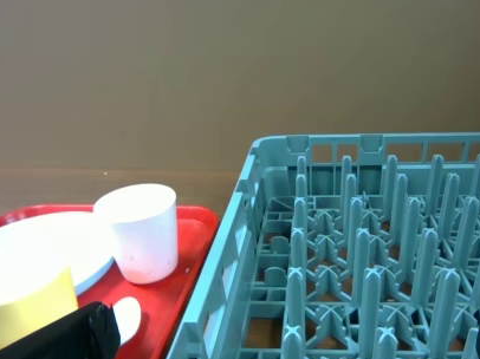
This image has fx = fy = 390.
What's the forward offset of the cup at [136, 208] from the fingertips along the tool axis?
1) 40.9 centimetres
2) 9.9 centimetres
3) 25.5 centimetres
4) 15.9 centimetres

3

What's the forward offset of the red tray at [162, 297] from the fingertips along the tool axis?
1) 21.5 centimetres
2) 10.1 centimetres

1

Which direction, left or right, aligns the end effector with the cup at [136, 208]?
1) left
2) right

1

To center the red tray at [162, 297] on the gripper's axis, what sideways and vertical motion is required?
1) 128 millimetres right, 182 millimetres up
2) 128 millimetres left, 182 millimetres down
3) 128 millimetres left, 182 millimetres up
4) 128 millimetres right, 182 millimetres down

2

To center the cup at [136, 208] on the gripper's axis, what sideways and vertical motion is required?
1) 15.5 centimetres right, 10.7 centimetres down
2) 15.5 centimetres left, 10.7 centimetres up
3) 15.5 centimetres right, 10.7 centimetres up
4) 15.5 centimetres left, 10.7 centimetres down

4

